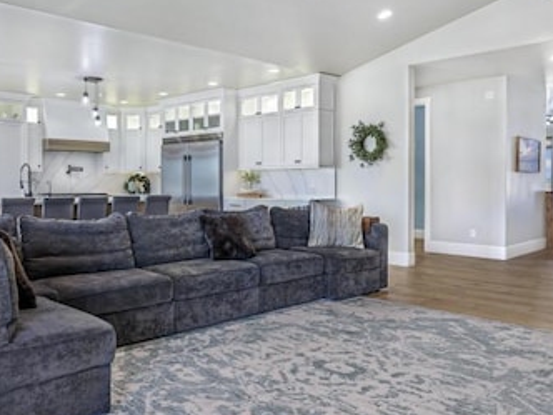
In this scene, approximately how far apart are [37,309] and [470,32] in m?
6.00

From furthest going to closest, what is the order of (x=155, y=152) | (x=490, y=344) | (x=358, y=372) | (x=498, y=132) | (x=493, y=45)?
(x=155, y=152), (x=498, y=132), (x=493, y=45), (x=490, y=344), (x=358, y=372)

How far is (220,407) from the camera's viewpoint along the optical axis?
259 centimetres

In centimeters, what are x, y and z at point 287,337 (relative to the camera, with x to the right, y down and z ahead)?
(7, 94, 376)

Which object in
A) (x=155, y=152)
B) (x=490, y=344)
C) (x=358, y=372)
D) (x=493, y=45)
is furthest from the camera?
(x=155, y=152)

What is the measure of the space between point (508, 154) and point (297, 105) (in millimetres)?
3202

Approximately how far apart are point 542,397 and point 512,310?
2.02 m

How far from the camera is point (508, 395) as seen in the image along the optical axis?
285 cm

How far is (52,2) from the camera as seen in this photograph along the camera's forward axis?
4607 millimetres

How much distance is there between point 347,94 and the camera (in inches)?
309

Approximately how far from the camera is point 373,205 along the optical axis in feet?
25.0

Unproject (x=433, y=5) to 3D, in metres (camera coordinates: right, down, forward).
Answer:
(1.79, -2.32, 6.09)

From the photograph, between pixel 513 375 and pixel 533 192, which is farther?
pixel 533 192

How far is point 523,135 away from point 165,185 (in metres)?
5.94

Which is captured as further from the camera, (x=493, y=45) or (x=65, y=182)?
(x=65, y=182)

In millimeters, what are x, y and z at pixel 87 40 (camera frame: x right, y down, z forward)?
(-2119, -1860, 5589)

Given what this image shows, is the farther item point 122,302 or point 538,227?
point 538,227

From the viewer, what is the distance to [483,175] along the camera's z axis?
320 inches

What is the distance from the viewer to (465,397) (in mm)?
2809

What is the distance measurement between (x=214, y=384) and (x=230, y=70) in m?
5.29

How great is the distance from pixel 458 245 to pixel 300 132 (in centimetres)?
310

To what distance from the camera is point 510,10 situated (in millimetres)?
6204

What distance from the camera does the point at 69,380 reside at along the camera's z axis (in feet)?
7.59
